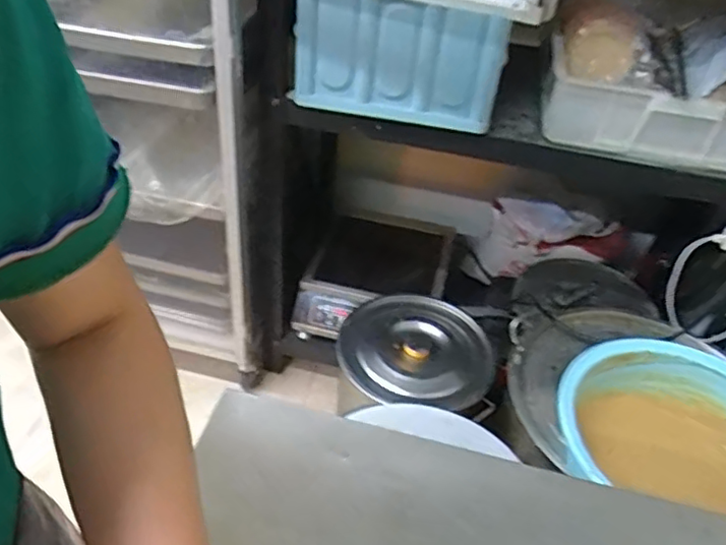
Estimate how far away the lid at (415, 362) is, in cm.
127.0
